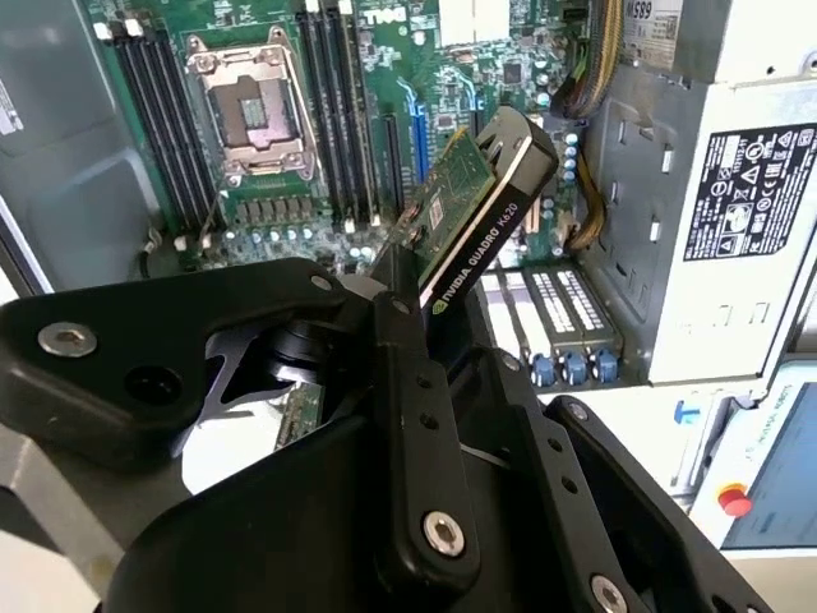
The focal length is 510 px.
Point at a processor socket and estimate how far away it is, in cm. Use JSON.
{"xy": [250, 83], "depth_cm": 34.4}
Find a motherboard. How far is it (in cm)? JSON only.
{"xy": [290, 121], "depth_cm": 35.9}
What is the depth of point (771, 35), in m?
0.206
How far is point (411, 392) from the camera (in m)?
0.088
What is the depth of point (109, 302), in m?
0.074
